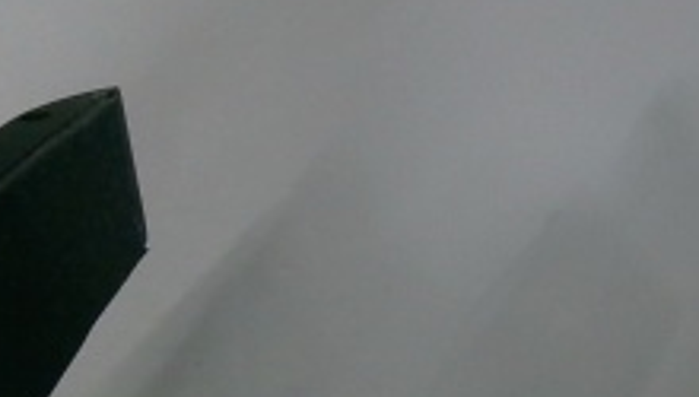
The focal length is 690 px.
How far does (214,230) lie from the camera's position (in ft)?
0.415

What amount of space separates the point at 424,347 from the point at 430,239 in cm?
1.8

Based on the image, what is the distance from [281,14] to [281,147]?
0.030 metres

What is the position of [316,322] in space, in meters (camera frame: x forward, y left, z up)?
(0.119, 0.005, -0.020)

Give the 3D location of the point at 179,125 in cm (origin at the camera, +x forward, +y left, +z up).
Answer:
(13.4, 3.2, 1.4)

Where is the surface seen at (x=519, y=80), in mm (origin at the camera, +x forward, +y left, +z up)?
(129, -33, 23)

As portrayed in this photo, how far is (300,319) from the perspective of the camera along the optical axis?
0.119 metres

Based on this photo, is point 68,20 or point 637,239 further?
point 68,20

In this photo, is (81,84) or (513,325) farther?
(81,84)

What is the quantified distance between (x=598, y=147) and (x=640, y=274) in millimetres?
24

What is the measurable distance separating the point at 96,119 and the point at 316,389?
0.055 meters

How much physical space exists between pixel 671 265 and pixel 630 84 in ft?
0.116

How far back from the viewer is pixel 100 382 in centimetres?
12.0

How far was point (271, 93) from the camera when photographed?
0.134 metres

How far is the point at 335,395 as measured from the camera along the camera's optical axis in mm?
114

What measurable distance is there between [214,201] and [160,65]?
3.2 centimetres

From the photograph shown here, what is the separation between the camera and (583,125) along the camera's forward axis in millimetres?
125

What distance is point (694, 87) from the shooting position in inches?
4.91

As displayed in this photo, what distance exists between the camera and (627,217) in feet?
0.387

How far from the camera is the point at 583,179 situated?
0.121 metres

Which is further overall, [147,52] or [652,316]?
[147,52]
